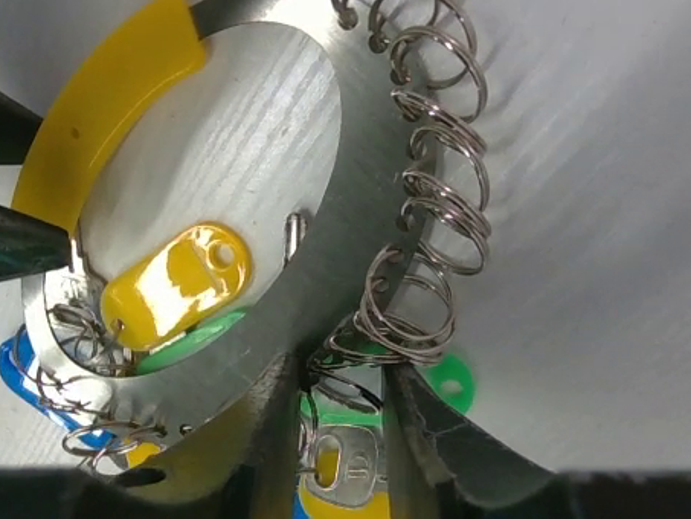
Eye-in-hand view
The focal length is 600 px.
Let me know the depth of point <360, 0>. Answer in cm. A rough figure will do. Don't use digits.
thirteen centimetres
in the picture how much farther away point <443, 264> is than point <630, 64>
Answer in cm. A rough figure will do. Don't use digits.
two centimetres
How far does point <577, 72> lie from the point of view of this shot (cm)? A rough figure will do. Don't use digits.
twelve centimetres
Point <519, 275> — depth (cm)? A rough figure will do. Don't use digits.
fourteen centimetres
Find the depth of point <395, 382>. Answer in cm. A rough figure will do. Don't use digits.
twelve centimetres
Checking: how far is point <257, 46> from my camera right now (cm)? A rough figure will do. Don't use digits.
fourteen centimetres
